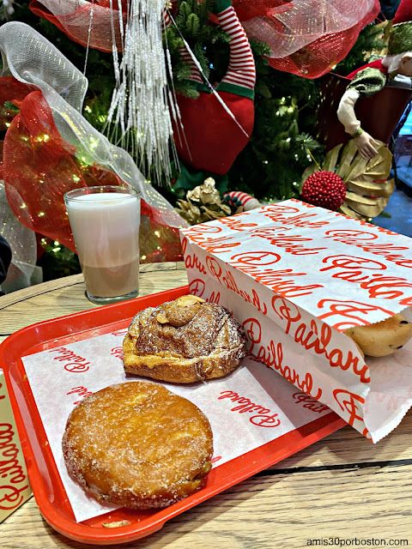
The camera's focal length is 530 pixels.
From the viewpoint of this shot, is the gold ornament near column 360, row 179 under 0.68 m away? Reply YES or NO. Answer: NO
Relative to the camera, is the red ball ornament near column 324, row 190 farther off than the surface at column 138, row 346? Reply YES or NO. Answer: YES
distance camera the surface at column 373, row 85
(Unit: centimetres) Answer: Around 116.6 cm.
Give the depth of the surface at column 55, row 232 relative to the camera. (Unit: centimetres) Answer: Looks like 101.0 cm.
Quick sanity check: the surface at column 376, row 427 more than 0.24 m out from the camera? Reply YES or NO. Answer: YES
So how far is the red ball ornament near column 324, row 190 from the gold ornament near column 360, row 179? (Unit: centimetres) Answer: They're about 18.0 cm apart.
